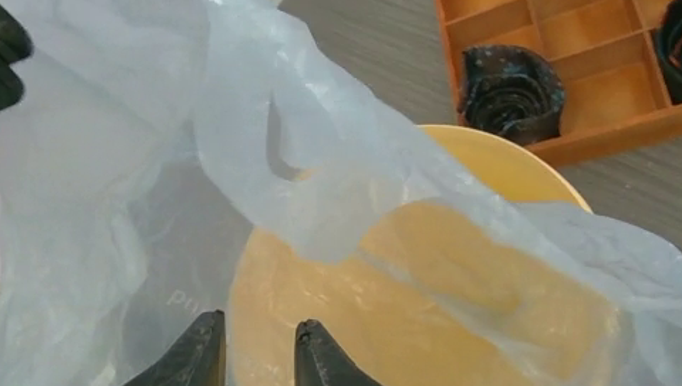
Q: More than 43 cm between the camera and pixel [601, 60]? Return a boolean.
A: true
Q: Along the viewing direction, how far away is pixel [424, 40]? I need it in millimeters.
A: Its depth is about 748 mm.
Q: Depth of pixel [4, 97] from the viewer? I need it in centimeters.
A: Maybe 10.7 cm.
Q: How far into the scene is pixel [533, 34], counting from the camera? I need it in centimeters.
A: Its depth is about 68.3 cm.
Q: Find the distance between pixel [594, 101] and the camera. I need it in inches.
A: 24.9 in or so.
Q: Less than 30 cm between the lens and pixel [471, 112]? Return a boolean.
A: false
